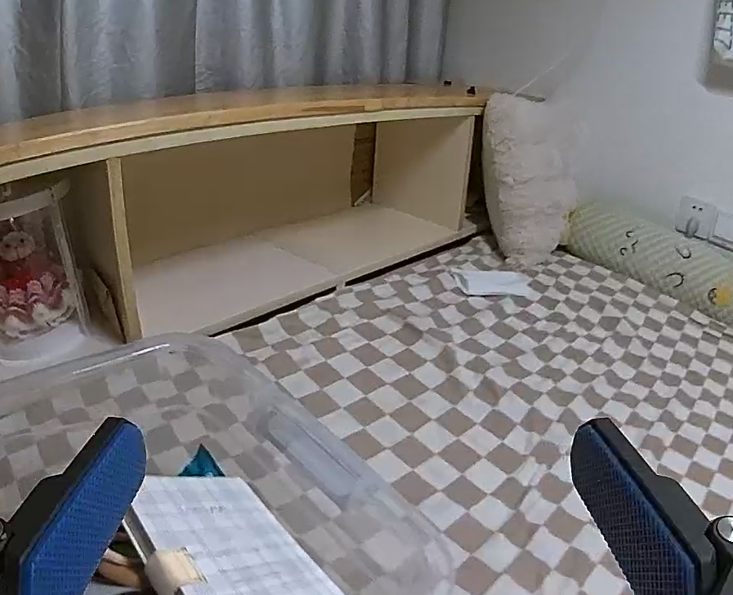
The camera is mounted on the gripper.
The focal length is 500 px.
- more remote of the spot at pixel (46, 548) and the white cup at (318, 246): white cup not found
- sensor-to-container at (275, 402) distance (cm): 32.2
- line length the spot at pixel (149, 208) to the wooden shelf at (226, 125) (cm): 30.8
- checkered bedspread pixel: (643, 370)
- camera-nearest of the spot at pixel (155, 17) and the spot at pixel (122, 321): spot at pixel (122, 321)
